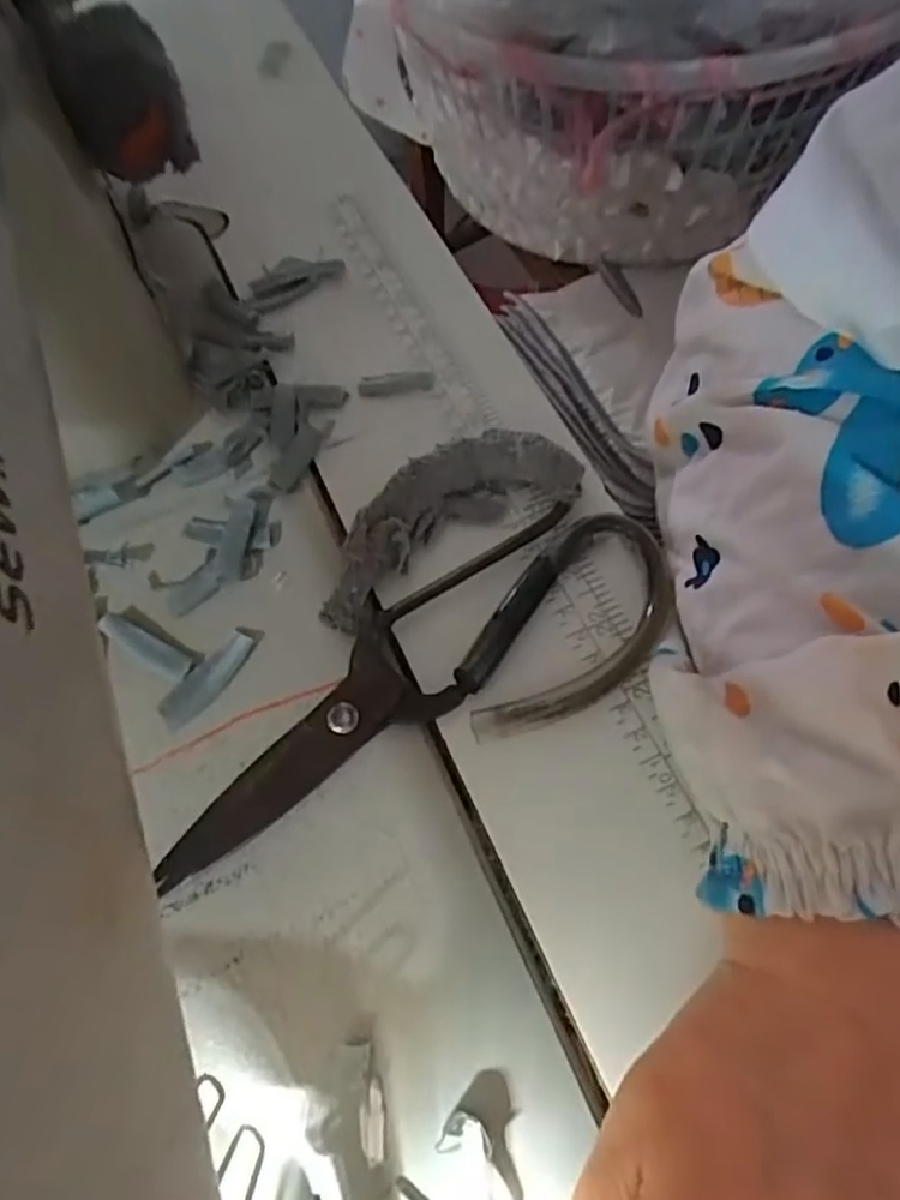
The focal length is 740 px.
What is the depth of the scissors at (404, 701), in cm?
25.3
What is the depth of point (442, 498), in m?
0.27
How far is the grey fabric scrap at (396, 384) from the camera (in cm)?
31.2
